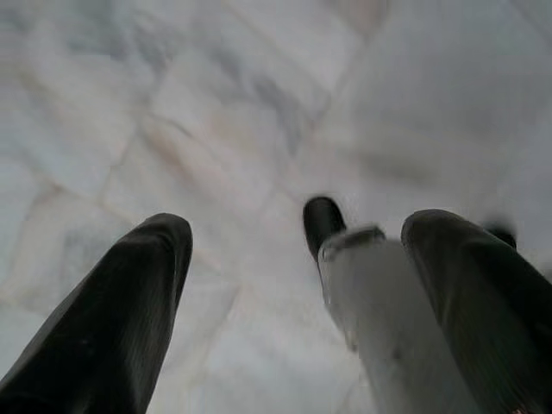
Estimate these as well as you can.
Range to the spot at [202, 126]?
62.7 cm
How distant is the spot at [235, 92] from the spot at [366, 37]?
24.4 cm
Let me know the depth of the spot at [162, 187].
63.9 cm
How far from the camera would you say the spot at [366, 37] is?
59.8 cm
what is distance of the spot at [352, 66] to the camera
60.1 cm
